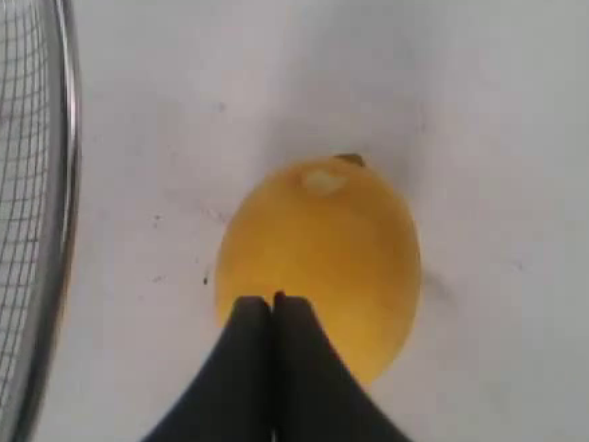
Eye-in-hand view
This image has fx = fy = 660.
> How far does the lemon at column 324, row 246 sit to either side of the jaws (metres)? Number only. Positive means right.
0.013
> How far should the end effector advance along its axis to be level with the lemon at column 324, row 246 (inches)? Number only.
1.7
